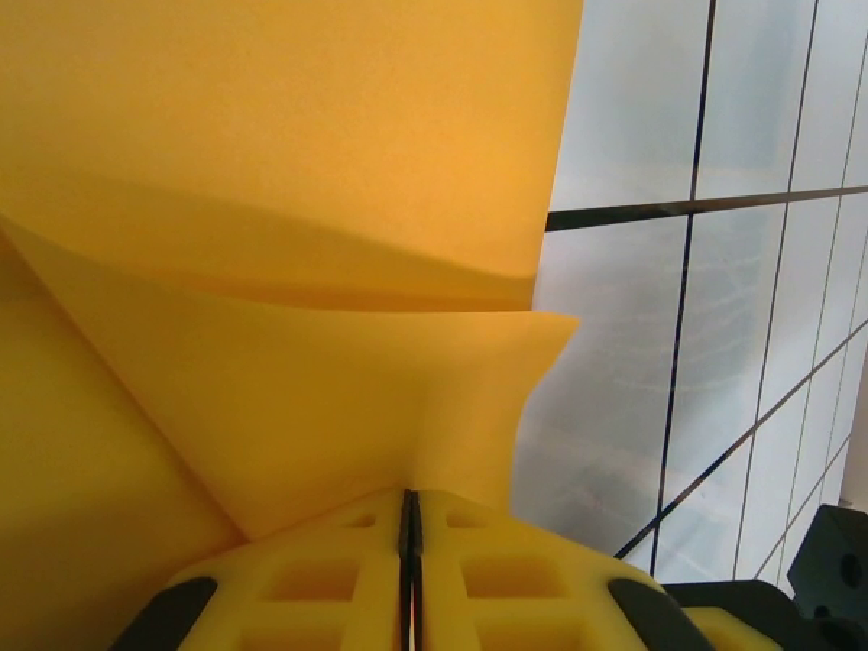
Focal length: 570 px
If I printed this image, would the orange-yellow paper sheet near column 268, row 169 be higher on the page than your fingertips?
Yes

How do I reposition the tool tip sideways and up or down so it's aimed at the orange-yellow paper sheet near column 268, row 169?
Left: 0.018 m and up: 0.056 m

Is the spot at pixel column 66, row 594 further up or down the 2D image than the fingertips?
Down

